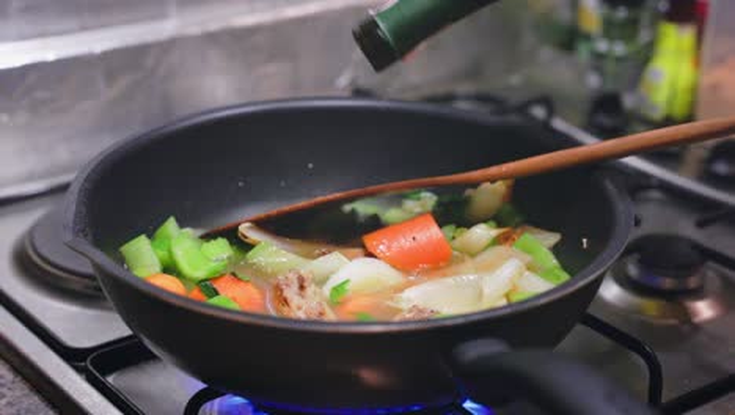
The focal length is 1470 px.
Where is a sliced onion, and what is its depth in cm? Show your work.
Location: (294, 244)
Endpoints: (237, 231), (363, 255)
Span in the image = √((363 − 237)² + (255 − 231)²) = 128 px
Real span ≈ 6.6 cm
Depth = focal length × real span ÷ span in the image = 1470 × 6.6 ÷ 128 = 75.8 cm
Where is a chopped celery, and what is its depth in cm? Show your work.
Location: (274, 260)
Endpoints: (245, 255), (305, 264)
Span in the image = √((305 − 245)² + (264 − 255)²) = 61 px
Real span ≈ 3.0 cm
Depth = focal length × real span ÷ span in the image = 1470 × 3.0 ÷ 61 = 72.3 cm
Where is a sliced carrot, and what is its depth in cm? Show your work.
Location: (410, 244)
Endpoints: (363, 241), (451, 247)
Span in the image = √((451 − 363)² + (247 − 241)²) = 88 px
Real span ≈ 4.5 cm
Depth = focal length × real span ÷ span in the image = 1470 × 4.5 ÷ 88 = 75.2 cm
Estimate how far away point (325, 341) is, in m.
0.570
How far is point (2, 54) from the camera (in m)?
0.820
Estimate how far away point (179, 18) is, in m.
0.885
